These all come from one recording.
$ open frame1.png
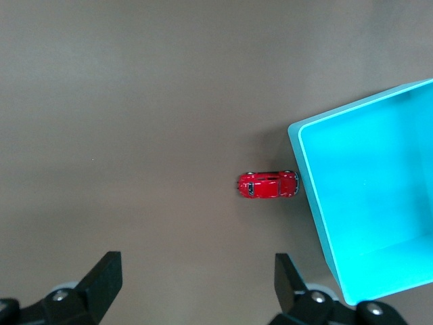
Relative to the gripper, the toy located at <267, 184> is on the right.
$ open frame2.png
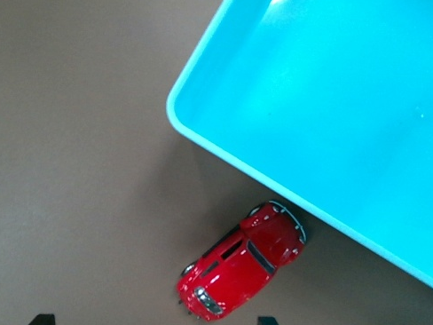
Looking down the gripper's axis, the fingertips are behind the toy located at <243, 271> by 9 cm.
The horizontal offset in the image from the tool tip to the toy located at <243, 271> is 6 cm right.
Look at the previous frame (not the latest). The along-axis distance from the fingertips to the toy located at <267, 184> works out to 30 cm.
